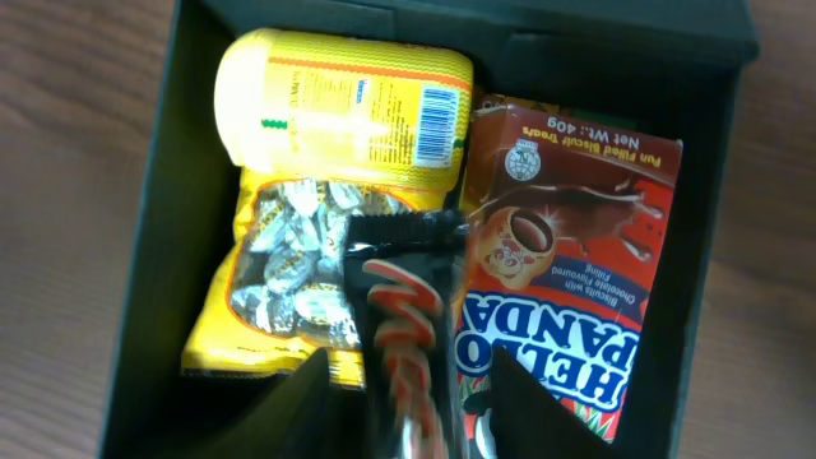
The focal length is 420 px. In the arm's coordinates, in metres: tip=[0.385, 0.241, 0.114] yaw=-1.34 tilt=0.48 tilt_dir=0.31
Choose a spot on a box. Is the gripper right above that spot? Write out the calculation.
Box: at (639, 59)
Spot straight below the gripper: (403, 379)
Gap right in the image ≈ 0.079 m
Gap up in the image ≈ 0.096 m
Image right, in the arm's axes = (cos(yaw), sin(yaw)) = (cos(-1.34), sin(-1.34)) = (0.229, -0.973)
Image up, in the arm's axes = (-sin(yaw), cos(yaw)) = (0.973, 0.229)
Move = gap right × image right + gap up × image up = 0.079 × (0.229, -0.973) + 0.096 × (0.973, 0.229) = (0.111, -0.055) m
New position = tip + move = (0.385, 0.241) + (0.111, -0.055) = (0.496, 0.186) m
Length of the move = √(0.111² + (-0.055)²) = 0.124 m
Lined up (within 0.02 m)? 0.124 ≥ 0.02, so no
